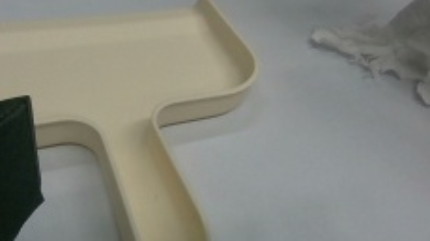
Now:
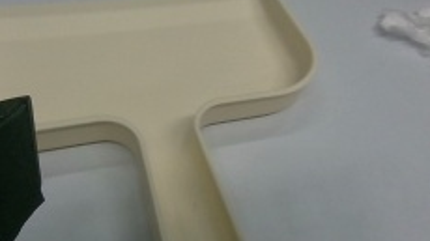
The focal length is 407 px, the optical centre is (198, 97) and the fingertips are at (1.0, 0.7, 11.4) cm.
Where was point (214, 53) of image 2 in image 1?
[165, 62]
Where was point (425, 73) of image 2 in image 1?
[352, 78]
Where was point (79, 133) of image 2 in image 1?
[42, 134]
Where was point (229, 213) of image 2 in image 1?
[191, 198]
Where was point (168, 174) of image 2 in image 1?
[130, 168]
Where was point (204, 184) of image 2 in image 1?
[165, 174]
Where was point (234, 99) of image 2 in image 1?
[187, 99]
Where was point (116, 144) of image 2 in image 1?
[77, 146]
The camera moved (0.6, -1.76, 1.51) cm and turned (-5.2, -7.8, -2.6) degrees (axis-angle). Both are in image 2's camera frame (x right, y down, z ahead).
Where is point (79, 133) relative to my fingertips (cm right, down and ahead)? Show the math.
Match in image 1: (42, 134)
Lens distortion: small
Corrected for the turn = (42, 134) rotated by (5.2, 7.8, 2.6) degrees = (103, 91)
Disparity in y = 91 - 133 = -42 px
Pixels from centre = 91 - 97 = -6 px
Depth = (focal length * move down - pixels from centre * move ahead) / disparity = (407 * (-1.76) - (-6) * 1.51) / (-42) = (-716.32 - (-9.06)) / (-42) = -707.26 / (-42) = 16.8 cm
Right of the camera = (x - centre x) * depth / focal length = (79 - 198) * 16.8 / 407 = -4.9 cm
Down from the camera = (y - centre y) * depth / focal length = (133 - 97) * 16.8 / 407 = 1.5 cm
Offset = (right, down, depth) - fingertips = (-4.9, 1.5, 16.8) - (1.0, 0.7, 11.4) = (-5.9, 0.8, 5.4) cm
Between the fingers? no
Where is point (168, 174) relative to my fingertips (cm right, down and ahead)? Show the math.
Match in image 1: (130, 168)
Lens distortion: small
Corrected for the turn = (130, 168) rotated by (5.2, 7.8, 2.6) degrees = (184, 128)
Disparity in y = 128 - 174 = -46 px
Pixels from centre = 128 - 97 = 31 px
Depth = (focal length * move down - pixels from centre * move ahead) / disparity = (407 * (-1.76) - 31 * 1.51) / (-46) = (-716.32 - 46.81) / (-46) = -763.13 / (-46) = 16.6 cm
Right of the camera = (x - centre x) * depth / focal length = (168 - 198) * 16.6 / 407 = -1.2 cm
Down from the camera = (y - centre y) * depth / focal length = (174 - 97) * 16.6 / 407 = 3.1 cm
Offset = (right, down, depth) - fingertips = (-1.2, 3.1, 16.6) - (1.0, 0.7, 11.4) = (-2.2, 2.4, 5.2) cm
Between the fingers? no
